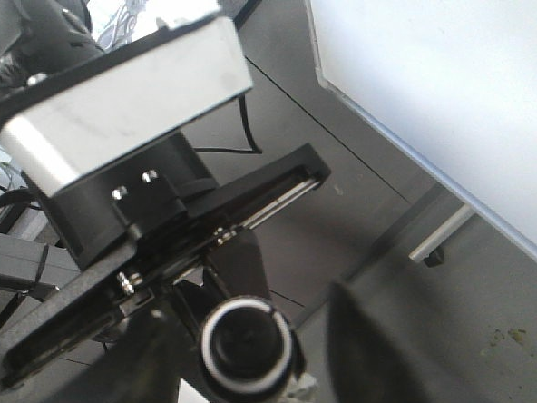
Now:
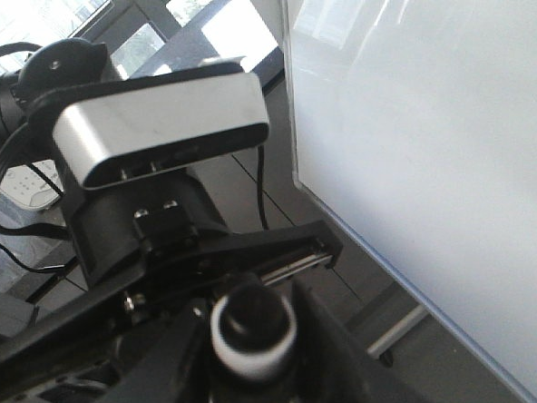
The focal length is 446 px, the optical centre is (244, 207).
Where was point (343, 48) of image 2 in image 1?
out of view
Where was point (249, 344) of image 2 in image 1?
moved
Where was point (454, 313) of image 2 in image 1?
[504, 210]
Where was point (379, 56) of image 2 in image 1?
out of view
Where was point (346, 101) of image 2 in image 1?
out of view
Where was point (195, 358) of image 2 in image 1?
on the gripper
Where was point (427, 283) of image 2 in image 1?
[471, 178]
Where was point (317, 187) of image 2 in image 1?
[343, 82]
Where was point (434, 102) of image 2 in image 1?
out of view
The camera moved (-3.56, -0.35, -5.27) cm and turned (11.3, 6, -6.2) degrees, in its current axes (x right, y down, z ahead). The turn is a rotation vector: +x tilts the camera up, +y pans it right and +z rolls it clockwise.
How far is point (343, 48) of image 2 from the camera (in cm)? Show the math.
Same point in image 1: out of view, so can't triangulate
Depth ≈ 52.7 cm
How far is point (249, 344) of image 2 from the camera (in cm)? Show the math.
Same point in image 1: it moved, so can't triangulate
Depth ≈ 8.7 cm
